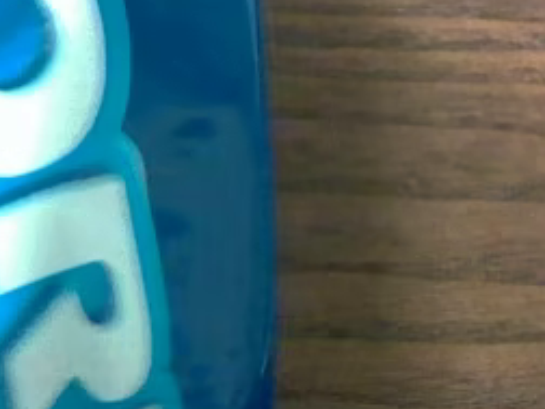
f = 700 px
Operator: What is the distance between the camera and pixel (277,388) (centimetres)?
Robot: 10.9 centimetres
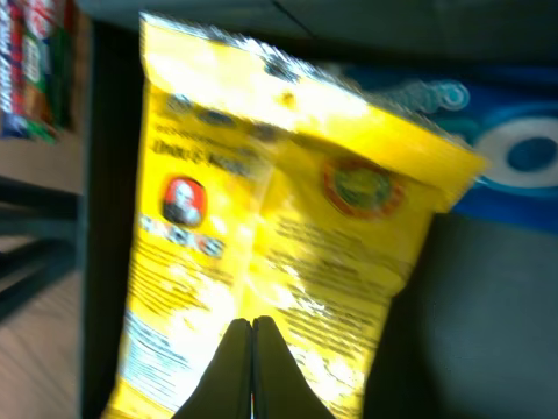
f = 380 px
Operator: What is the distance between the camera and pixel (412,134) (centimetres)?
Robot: 11.5 centimetres
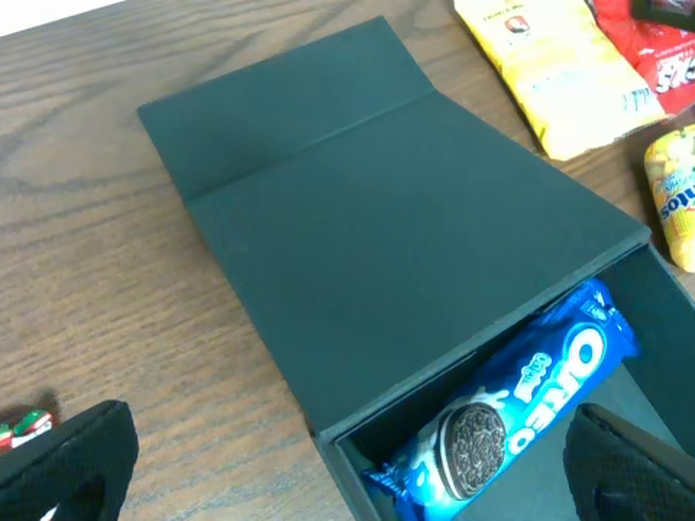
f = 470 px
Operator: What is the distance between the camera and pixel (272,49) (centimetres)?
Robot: 34.9 centimetres
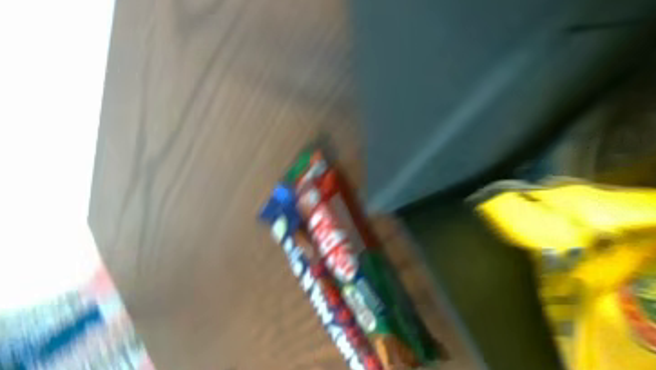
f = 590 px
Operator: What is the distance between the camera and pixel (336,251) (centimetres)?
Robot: 31.1 centimetres
